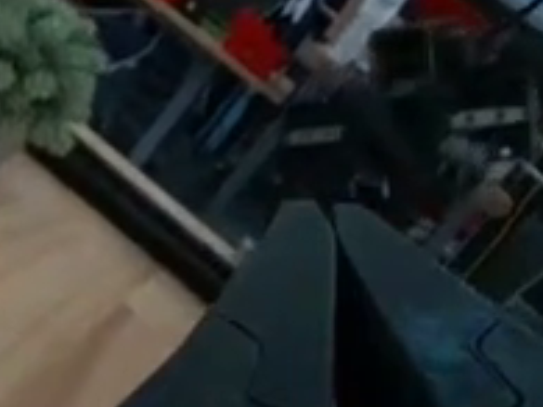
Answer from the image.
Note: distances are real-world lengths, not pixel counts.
Q: How far is it from the spot at pixel 388,9 over to the spot at pixel 168,316? Round it.
A: Roughly 221cm
Q: The spot at pixel 469,383 is it farther from camera than the spot at pixel 168,65? Yes or no?
A: No
Q: Report the point-to-point distance between the spot at pixel 469,383 and the spot at pixel 168,65. Round it.
A: Roughly 386cm
Q: Is the spot at pixel 388,9 more distant from the camera than 200cm? Yes or no?
A: Yes
Q: What's the z-distance of the spot at pixel 98,257 from the camera? Round it.
A: Roughly 72cm
Q: The spot at pixel 34,23 is how far from the spot at pixel 98,257? Round it.
A: Roughly 19cm
Q: Are the camera and the spot at pixel 34,23 more than 40cm apart? Yes or no?
A: Yes
